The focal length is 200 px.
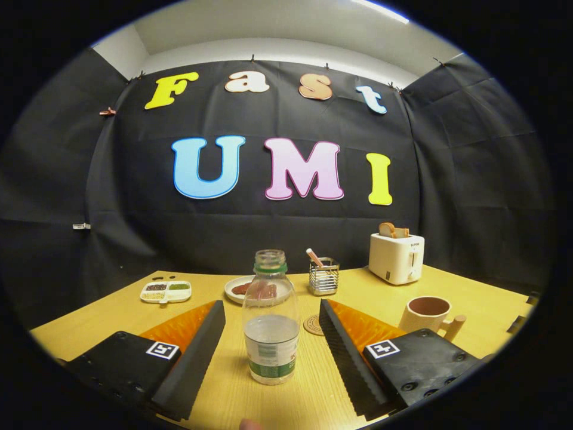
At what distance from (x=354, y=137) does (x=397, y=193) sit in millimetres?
409

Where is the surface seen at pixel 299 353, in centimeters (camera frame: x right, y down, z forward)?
(2.6, 25.9, 24.4)

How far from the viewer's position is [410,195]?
0.969m

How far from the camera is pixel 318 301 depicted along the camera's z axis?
45.1cm

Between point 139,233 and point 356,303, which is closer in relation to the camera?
point 356,303

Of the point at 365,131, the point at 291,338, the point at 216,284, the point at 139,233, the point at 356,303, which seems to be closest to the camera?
the point at 291,338

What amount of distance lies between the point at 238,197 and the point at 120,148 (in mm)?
662

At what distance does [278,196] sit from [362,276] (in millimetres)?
462

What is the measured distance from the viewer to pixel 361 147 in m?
0.884

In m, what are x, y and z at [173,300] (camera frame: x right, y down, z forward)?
(-0.284, 0.246, 0.388)

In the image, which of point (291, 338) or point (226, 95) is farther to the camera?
point (226, 95)

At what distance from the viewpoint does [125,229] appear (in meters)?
0.625

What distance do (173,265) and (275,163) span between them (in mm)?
633

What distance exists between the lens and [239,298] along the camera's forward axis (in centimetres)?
43.6

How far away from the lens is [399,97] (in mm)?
1030

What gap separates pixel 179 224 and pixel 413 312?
75.9cm

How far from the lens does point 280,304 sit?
16.8cm

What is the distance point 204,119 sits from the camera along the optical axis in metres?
0.709

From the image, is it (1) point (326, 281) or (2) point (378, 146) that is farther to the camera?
(2) point (378, 146)

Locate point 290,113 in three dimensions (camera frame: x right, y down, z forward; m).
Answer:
(0.024, -0.549, 0.804)

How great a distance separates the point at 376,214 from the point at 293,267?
487 millimetres

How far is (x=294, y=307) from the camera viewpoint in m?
0.177

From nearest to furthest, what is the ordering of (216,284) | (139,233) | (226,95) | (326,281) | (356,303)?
(356,303)
(326,281)
(216,284)
(139,233)
(226,95)
